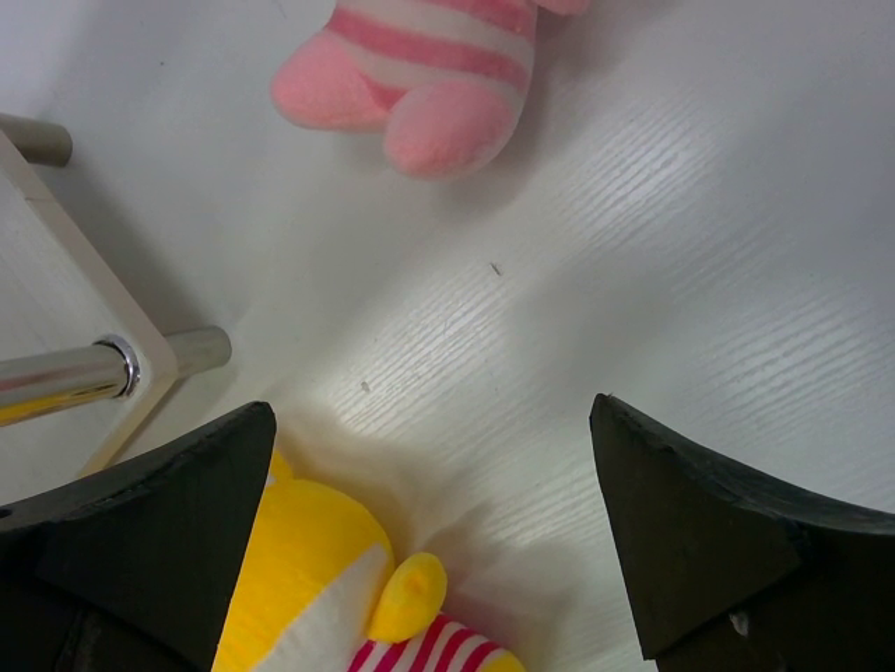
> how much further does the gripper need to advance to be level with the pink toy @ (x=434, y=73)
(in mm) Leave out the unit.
109
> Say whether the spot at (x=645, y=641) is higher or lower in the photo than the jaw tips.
lower
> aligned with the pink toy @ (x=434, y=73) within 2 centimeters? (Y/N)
N
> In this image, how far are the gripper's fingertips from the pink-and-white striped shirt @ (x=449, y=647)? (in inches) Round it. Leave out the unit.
6
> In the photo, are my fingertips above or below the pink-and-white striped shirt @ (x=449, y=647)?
above
